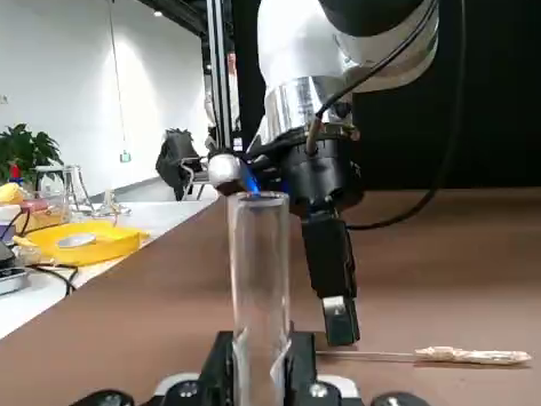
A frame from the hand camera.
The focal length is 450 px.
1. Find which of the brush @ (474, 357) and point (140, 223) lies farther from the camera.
point (140, 223)
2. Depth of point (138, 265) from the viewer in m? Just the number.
0.689
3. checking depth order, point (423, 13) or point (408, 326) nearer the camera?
point (423, 13)
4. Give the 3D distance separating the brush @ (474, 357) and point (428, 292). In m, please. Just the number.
0.156
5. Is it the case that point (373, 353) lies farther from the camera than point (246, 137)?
no
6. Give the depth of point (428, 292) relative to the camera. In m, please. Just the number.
0.514
